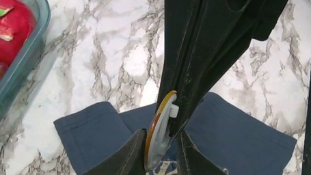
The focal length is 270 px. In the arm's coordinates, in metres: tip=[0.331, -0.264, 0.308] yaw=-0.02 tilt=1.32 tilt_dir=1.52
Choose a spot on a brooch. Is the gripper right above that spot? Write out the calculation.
Brooch: pixel (157, 137)
Where the gripper would land: (161, 136)
Gap right in the image ≈ -0.003 m
Gap up in the image ≈ -0.006 m
Image right, in the arm's axes = (cos(yaw), sin(yaw)) = (cos(-0.02), sin(-0.02)) = (1.000, -0.020)
Image up, in the arm's axes = (-sin(yaw), cos(yaw)) = (0.020, 1.000)
Move = gap right × image right + gap up × image up = -0.003 × (1.000, -0.020) + (-0.006) × (0.020, 1.000) = (-0.003, -0.006) m
Target = tip + move = (0.331, -0.264) + (-0.003, -0.006) = (0.328, -0.270) m
Distance to move = √((-0.003)² + (-0.006)²) = 0.007 m
Lined up (within 0.02 m)? 0.007 < 0.02, so yes
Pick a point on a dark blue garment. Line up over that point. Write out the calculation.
Dark blue garment: pixel (239, 140)
Where the gripper would land: (161, 136)
Gap right in the image ≈ 0.151 m
Gap up in the image ≈ 0.091 m
Image right, in the arm's axes = (cos(yaw), sin(yaw)) = (cos(-0.02), sin(-0.02)) = (1.000, -0.020)
Image up, in the arm's axes = (-sin(yaw), cos(yaw)) = (0.020, 1.000)
Move = gap right × image right + gap up × image up = 0.151 × (1.000, -0.020) + 0.091 × (0.020, 1.000) = (0.153, 0.088) m
Target = tip + move = (0.331, -0.264) + (0.153, 0.088) = (0.484, -0.176) m
Distance to move = √(0.153² + 0.088²) = 0.177 m
Lined up already (within 0.02 m)? 0.177 ≥ 0.02, so no
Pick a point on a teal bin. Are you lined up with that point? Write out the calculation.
Teal bin: pixel (33, 37)
Where the gripper would land: (161, 136)
Gap right in the image ≈ -0.178 m
Gap up in the image ≈ 0.208 m
Image right, in the arm's axes = (cos(yaw), sin(yaw)) = (cos(-0.02), sin(-0.02)) = (1.000, -0.020)
Image up, in the arm's axes = (-sin(yaw), cos(yaw)) = (0.020, 1.000)
Move = gap right × image right + gap up × image up = -0.178 × (1.000, -0.020) + 0.208 × (0.020, 1.000) = (-0.174, 0.212) m
Target = tip + move = (0.331, -0.264) + (-0.174, 0.212) = (0.157, -0.052) m
Distance to move = √((-0.174)² + 0.212²) = 0.274 m
Lined up (within 0.02 m)? 0.274 ≥ 0.02, so no
